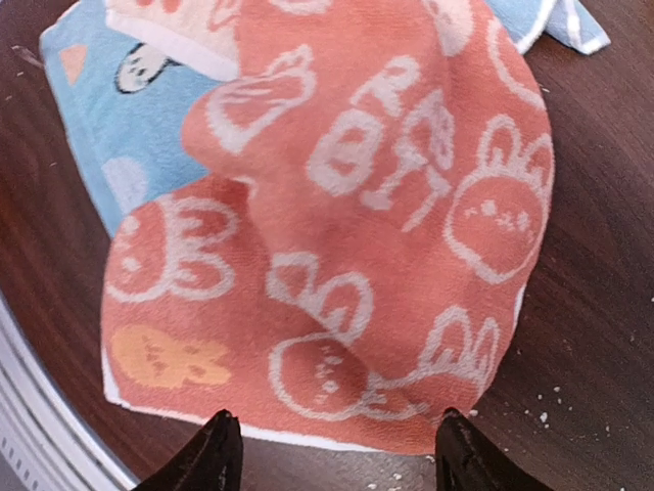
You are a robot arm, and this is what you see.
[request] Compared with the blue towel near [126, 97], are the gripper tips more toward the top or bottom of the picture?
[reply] bottom
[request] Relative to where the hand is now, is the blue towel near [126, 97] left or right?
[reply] left
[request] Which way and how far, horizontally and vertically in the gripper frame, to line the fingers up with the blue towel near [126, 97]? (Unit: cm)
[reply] 12.1 cm to the left, 9.8 cm up
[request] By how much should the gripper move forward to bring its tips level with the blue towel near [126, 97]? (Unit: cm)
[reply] 12.0 cm
